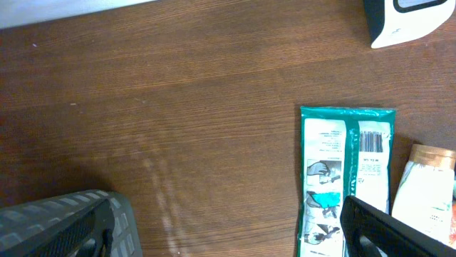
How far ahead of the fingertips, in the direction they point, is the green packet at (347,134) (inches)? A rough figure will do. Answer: 9 inches.
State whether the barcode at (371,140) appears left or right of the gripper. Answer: Right.
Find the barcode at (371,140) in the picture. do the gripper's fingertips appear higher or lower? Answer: Lower.
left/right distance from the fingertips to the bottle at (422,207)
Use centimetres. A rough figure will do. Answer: Right: 27 centimetres.
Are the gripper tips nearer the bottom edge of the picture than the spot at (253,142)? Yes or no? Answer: Yes.
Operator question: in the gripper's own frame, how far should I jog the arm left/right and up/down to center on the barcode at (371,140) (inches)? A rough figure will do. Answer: Right: 8 inches / down: 4 inches.
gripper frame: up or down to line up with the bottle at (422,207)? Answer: Down.
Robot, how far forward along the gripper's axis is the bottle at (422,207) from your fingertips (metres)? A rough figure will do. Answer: 0.17 metres.
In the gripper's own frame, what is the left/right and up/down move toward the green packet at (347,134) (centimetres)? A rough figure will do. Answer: Right: 18 centimetres / down: 9 centimetres.
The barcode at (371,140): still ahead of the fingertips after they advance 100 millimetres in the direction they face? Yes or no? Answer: Yes.
